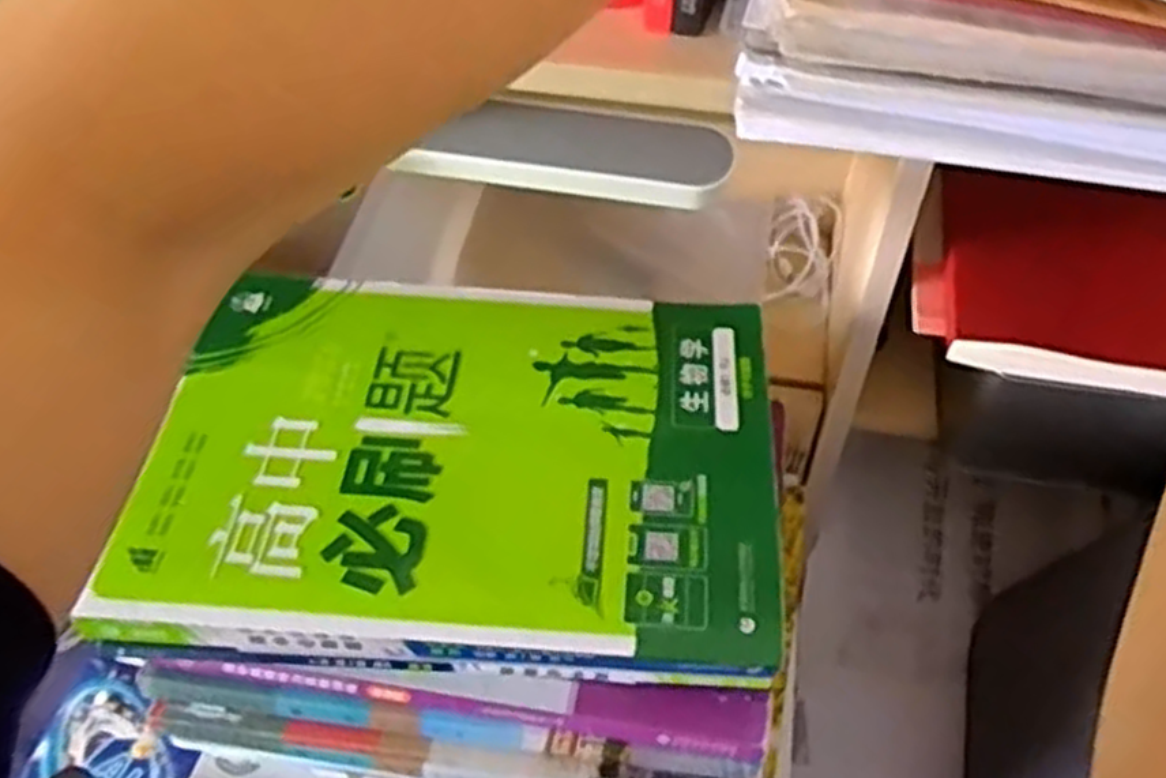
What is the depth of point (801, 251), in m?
0.650
